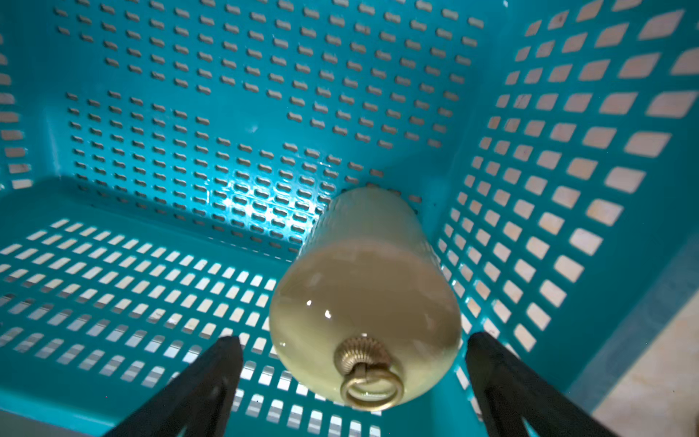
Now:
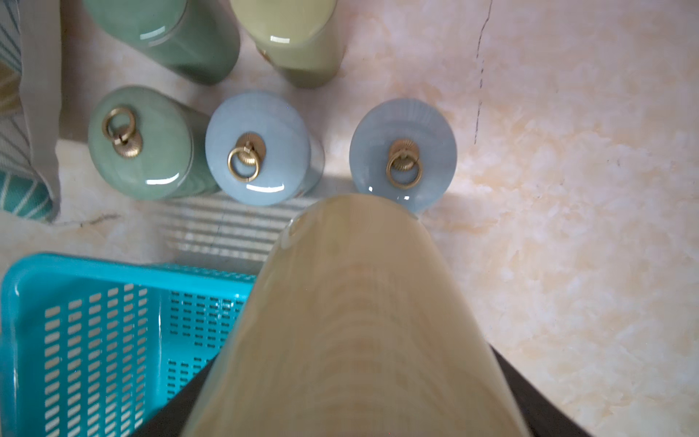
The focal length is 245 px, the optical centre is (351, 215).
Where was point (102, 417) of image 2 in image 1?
out of view
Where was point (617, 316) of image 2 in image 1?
out of view
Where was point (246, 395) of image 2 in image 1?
moved
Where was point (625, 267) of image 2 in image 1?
out of view
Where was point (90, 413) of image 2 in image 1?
out of view
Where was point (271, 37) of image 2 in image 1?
out of view
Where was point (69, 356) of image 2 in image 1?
out of view
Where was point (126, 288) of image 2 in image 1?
out of view
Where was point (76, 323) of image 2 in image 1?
out of view
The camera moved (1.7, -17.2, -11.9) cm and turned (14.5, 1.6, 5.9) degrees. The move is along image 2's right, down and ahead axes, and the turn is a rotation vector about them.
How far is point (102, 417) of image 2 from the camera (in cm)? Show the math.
Match in image 1: out of view, so can't triangulate
Depth ≈ 24.9 cm
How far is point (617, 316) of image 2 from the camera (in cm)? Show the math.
Match in image 1: out of view, so can't triangulate
Depth ≈ 27.9 cm
